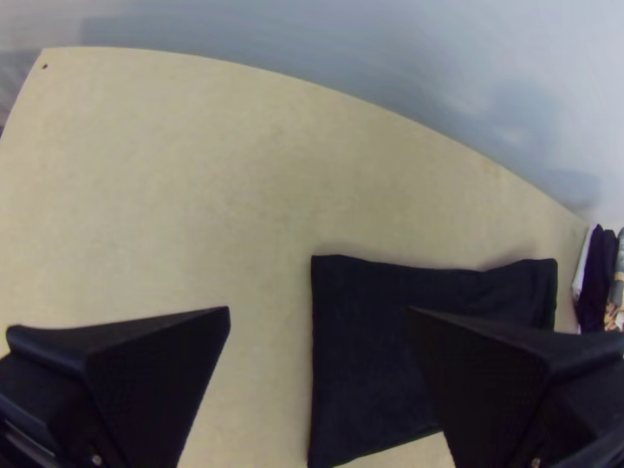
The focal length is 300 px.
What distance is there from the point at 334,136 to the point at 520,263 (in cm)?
30.6

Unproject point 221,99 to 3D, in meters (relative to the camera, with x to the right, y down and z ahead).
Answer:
(-0.084, -0.126, 0.250)

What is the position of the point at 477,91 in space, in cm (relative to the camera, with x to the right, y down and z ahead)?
(25.9, -22.5, 37.8)

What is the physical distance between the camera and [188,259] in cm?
23.1

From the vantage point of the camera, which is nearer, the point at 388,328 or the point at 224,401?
the point at 224,401

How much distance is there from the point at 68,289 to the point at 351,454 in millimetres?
316

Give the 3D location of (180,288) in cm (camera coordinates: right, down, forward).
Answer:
(-10.8, 4.4, 22.7)

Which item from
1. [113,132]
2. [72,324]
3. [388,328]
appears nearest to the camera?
[72,324]

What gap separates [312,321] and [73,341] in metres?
0.23

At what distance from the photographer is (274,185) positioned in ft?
0.85

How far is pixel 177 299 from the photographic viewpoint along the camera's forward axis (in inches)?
8.85

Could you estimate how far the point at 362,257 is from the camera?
10.98 inches

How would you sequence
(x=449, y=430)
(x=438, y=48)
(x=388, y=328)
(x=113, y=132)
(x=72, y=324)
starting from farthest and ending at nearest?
(x=438, y=48) > (x=388, y=328) > (x=113, y=132) > (x=72, y=324) > (x=449, y=430)

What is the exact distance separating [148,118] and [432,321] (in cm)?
26.9

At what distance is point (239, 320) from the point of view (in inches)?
9.42

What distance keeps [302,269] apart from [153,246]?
129 mm

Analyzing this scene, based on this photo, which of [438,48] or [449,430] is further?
[438,48]

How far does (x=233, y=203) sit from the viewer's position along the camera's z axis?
24.7cm

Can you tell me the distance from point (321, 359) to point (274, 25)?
1.325ft

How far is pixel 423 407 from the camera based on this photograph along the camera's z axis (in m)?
0.28

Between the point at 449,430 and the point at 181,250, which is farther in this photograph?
the point at 181,250

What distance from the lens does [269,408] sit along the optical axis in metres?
0.24

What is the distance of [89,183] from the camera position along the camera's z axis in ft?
0.68
